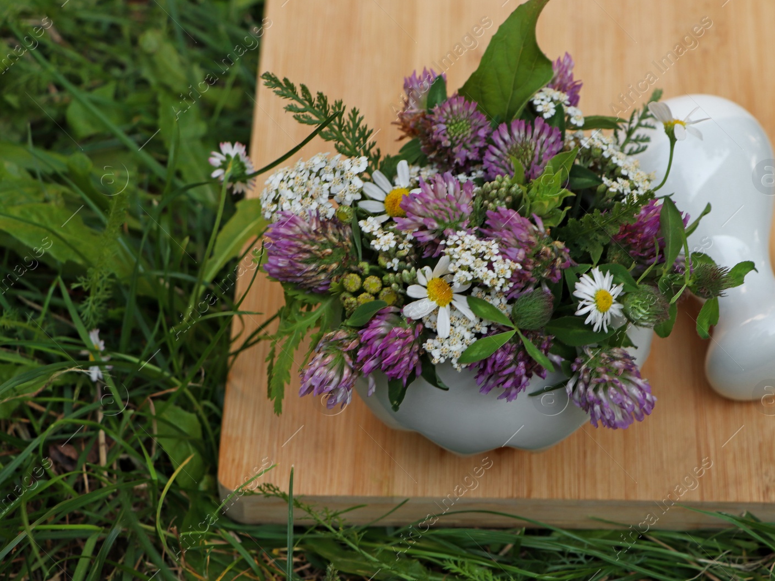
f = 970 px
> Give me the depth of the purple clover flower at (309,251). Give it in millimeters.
Around 299 mm
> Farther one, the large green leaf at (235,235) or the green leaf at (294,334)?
The large green leaf
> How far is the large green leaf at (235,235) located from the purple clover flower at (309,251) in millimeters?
Around 148 mm
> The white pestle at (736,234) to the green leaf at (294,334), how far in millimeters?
Around 178 mm
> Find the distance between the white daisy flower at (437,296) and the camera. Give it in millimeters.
Around 296 mm
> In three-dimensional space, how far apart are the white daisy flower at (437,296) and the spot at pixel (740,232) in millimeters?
Around 145 mm
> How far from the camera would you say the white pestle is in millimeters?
Around 376 mm
